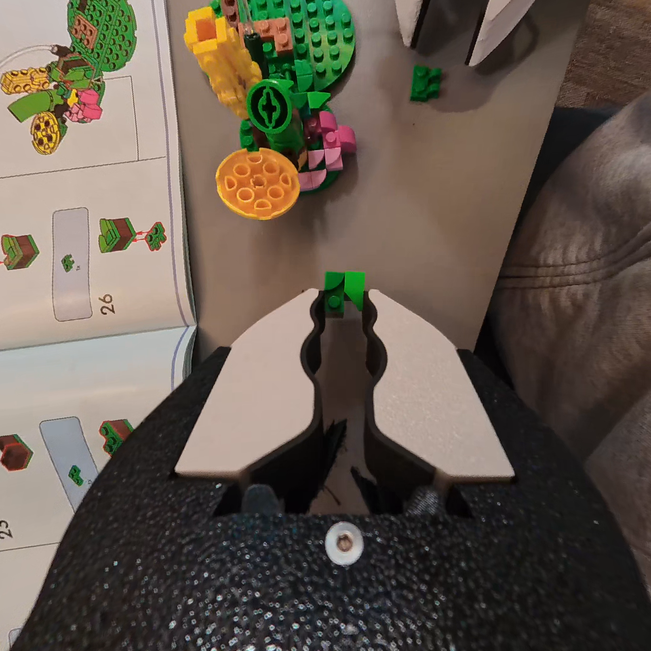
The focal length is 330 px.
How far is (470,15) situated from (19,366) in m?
0.28

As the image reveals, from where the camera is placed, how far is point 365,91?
16.2 centimetres

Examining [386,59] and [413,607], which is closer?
[413,607]

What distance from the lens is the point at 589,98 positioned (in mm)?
872

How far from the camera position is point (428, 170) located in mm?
159

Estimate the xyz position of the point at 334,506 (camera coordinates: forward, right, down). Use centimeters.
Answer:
(15.6, 0.5, 8.5)

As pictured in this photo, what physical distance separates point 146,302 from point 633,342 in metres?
0.22

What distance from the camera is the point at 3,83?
16.9cm

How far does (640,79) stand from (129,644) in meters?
1.44

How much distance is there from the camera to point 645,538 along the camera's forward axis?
11.5 cm

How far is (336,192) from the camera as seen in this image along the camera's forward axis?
0.16 meters

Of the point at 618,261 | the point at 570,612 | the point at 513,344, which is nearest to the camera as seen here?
the point at 570,612

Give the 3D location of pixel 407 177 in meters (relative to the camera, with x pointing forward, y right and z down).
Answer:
(0.160, 0.042, -0.075)

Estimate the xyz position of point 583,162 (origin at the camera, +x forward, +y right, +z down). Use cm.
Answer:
(19.3, 16.2, -10.3)

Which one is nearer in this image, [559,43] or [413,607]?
[413,607]

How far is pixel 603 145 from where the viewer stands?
0.18 m

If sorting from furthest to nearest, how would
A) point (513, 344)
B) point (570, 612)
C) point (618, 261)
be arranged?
point (513, 344) → point (618, 261) → point (570, 612)

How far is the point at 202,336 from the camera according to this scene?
16.2 cm

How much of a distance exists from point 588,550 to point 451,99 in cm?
18.8

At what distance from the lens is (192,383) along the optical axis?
0.278 feet

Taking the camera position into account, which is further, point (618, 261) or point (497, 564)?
point (618, 261)

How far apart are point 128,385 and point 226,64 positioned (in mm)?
127

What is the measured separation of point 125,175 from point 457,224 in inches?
6.53
